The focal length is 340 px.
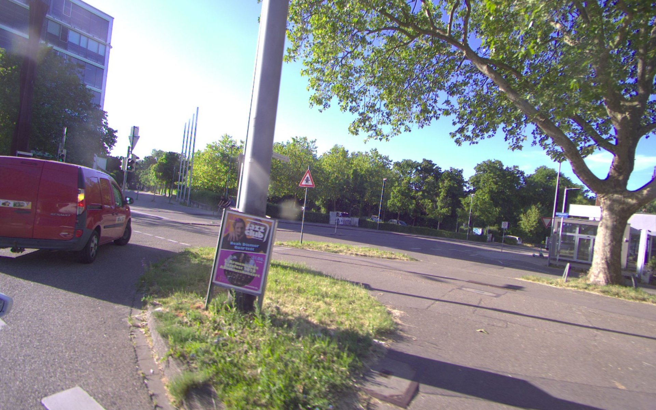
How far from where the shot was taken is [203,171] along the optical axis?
2491 inches

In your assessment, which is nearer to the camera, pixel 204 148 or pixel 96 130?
pixel 96 130

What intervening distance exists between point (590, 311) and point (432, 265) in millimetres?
7064

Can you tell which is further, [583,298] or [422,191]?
[422,191]

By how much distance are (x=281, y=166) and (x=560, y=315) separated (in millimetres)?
46164

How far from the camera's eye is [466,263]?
57.3 feet

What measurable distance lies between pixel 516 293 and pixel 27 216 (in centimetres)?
1029

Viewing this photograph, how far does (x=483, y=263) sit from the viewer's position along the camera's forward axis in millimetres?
19100

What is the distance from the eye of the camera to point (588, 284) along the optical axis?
11.2 m

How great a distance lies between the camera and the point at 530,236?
62787 mm

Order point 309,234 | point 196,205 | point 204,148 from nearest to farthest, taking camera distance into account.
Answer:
point 309,234
point 196,205
point 204,148

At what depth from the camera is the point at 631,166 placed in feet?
36.6

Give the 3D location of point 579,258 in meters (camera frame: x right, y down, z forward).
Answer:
(21.75, 3.71, 29.33)

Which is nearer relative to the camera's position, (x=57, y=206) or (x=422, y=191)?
(x=57, y=206)

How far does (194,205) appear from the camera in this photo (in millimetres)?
38054

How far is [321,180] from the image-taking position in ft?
183

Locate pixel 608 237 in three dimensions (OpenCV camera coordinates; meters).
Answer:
(9.29, 0.73, 11.23)

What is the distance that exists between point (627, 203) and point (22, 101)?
4814cm

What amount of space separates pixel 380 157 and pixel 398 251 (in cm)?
4515

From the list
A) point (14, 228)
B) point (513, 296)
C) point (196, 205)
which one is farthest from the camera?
point (196, 205)

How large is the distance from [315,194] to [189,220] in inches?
1249

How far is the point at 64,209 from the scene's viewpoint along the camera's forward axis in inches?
222

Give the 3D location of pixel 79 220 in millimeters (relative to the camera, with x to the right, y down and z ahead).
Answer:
(-4260, 101, 5751)
